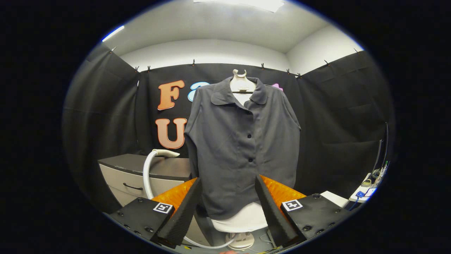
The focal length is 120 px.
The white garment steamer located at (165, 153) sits 55 centimeters from the camera.
